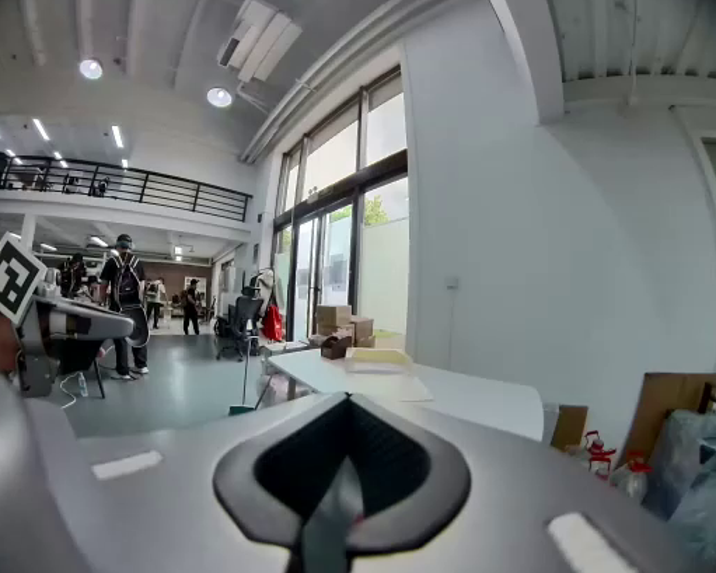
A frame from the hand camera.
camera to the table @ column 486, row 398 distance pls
0.62 m.
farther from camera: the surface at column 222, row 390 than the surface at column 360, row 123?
Nope
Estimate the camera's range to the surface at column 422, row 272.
Roughly 1.66 m.
